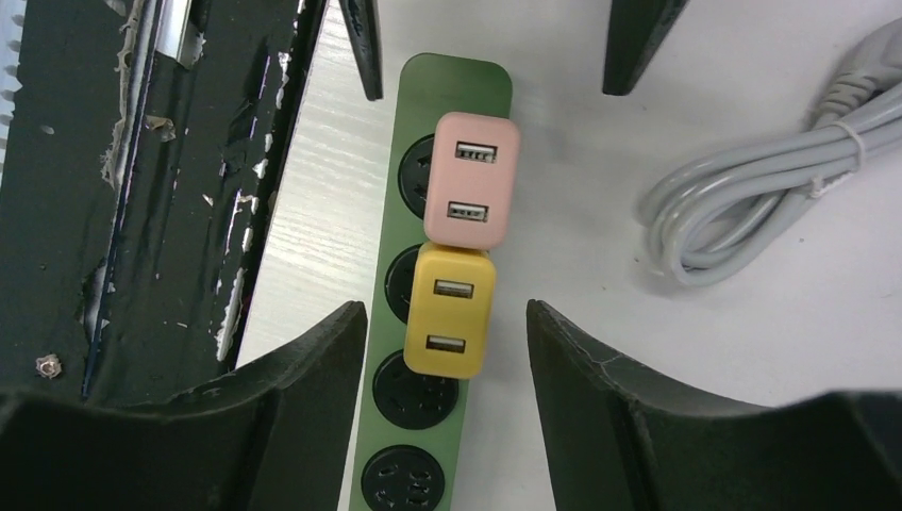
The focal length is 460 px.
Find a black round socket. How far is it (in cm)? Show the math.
Position in the image: (402, 479)
Edge pixels: (362, 477), (444, 477)
Size in the image = 444 - 362 = 82 px
Actual size ≈ 3.6 cm
Depth = focal length * actual size / size in the image = 460 * 3.6 / 82 = 20.2 cm
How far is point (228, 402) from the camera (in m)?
0.069
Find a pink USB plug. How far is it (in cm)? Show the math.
Position in the image: (478, 138)
Edge pixels: (462, 247), (481, 115)
Size in the image = sqrt((481 - 462)^2 + (247 - 115)^2) = 133 px
Actual size ≈ 4.0 cm
Depth = focal length * actual size / size in the image = 460 * 4.0 / 133 = 13.8 cm
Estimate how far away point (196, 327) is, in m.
0.221
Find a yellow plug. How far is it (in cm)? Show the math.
Position in the image: (452, 293)
Edge pixels: (440, 376), (458, 250)
Size in the image = sqrt((458 - 440)^2 + (376 - 250)^2) = 127 px
Actual size ≈ 4.1 cm
Depth = focal length * actual size / size in the image = 460 * 4.1 / 127 = 14.9 cm
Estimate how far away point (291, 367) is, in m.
0.089
